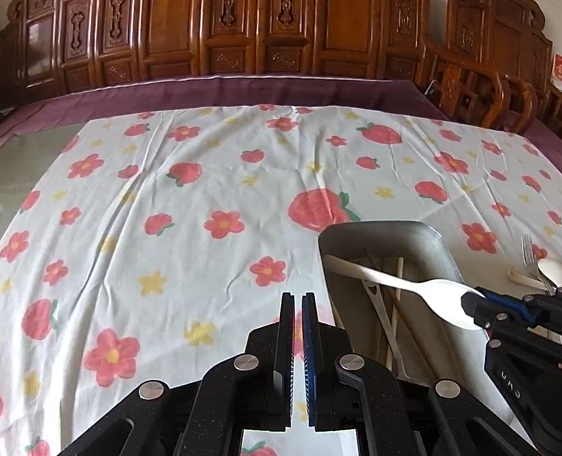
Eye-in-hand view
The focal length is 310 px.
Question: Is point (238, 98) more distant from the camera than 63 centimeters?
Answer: Yep

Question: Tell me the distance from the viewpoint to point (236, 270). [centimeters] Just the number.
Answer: 29.5

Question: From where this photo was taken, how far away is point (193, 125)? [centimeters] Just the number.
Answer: 50.8

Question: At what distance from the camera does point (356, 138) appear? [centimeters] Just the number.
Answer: 49.3

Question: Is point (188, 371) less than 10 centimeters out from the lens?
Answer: Nope

